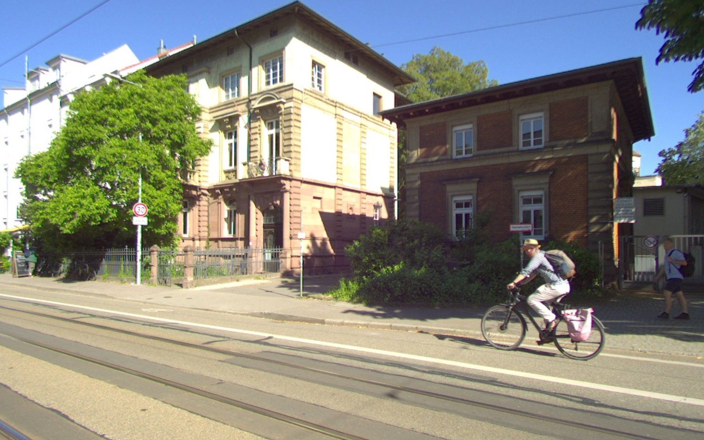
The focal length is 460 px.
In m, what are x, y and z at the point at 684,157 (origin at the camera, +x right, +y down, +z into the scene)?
(38.94, -7.02, 55.92)

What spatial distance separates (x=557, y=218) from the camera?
16.5 metres

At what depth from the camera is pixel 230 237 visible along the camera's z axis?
2813 centimetres

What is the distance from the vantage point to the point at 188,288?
17590mm

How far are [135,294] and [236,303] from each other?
5.49 meters

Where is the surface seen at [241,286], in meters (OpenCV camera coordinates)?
(-4.80, 2.81, 19.47)

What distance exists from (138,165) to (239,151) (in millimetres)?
6762

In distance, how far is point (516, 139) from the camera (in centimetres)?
1747

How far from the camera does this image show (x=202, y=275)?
21180 millimetres

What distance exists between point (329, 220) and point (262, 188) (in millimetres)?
4126

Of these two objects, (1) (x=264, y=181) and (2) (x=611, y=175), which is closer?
(2) (x=611, y=175)

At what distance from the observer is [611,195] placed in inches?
614

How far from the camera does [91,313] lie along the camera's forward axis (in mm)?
11895

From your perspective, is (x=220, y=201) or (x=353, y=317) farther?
(x=220, y=201)

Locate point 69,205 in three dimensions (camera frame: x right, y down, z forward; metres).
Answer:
(-11.70, -0.57, 18.37)

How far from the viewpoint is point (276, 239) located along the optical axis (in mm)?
23425

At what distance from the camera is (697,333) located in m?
9.27

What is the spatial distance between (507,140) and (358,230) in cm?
1176

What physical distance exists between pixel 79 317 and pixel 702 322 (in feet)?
47.8

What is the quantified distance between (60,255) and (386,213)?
1932 cm

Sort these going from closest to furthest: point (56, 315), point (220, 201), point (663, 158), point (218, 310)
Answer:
point (56, 315) → point (218, 310) → point (220, 201) → point (663, 158)

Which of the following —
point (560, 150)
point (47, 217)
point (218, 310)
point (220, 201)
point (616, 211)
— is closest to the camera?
point (218, 310)

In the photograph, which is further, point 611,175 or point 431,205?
point 431,205
